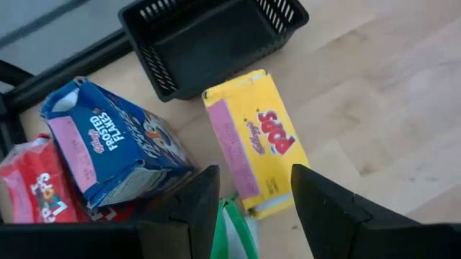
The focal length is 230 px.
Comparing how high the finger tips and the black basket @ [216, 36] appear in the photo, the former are lower.
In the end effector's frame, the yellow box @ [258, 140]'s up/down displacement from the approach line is 0.4 inches up.
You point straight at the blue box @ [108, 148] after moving 3.2 inches left and 0.0 inches up.
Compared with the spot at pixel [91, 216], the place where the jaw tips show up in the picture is higher.
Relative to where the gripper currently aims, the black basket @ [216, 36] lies 1.2 inches left and 2.7 inches up.
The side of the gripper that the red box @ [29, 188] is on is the left.
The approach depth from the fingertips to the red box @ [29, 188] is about 0.7 inches.
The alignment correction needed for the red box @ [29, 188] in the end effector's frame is 5.1 inches left and 0.9 inches down.
